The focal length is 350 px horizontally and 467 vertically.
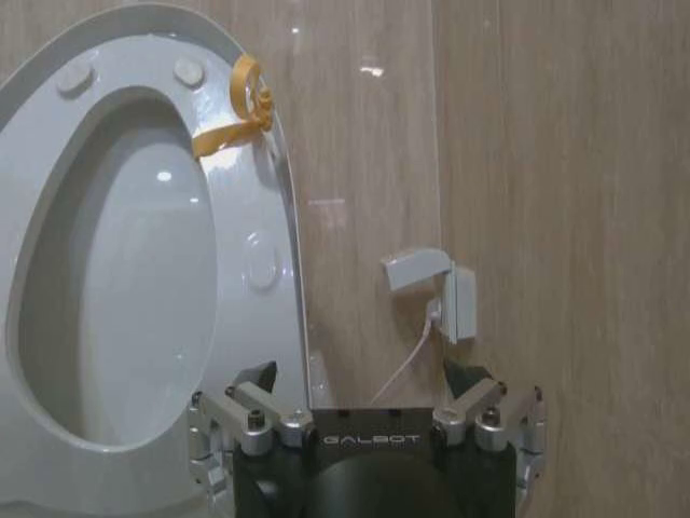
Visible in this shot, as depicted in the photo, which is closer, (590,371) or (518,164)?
(590,371)

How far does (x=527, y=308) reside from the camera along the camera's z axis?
19.17 inches

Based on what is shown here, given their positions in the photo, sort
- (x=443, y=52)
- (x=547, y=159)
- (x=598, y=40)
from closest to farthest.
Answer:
(x=598, y=40)
(x=547, y=159)
(x=443, y=52)

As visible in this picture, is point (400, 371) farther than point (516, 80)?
Yes

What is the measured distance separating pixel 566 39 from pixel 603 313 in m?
0.23

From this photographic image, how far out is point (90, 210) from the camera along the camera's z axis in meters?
0.40

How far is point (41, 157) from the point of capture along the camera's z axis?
0.38 m

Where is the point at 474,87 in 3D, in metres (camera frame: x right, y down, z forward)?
(0.219, -0.227, 0.594)

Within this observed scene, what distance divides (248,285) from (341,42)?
0.56 metres

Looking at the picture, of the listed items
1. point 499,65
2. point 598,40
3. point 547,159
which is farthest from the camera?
point 499,65

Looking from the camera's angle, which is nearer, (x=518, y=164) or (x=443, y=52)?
(x=518, y=164)

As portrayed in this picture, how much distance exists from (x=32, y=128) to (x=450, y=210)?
65.8 cm

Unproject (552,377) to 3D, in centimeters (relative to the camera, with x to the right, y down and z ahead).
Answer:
(26.5, 10.9, 44.6)

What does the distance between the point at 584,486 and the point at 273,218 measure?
1.399 ft

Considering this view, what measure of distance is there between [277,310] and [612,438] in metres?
0.36

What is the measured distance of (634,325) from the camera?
325 millimetres

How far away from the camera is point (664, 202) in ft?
0.95

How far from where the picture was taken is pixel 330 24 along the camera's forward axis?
2.480 ft

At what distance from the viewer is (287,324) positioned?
0.35m

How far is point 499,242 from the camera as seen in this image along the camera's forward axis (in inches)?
21.61

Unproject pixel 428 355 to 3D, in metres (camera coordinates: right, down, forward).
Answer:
(0.172, 0.144, 0.737)

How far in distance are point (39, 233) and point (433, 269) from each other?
1.669ft

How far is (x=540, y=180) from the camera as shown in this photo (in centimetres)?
44.2
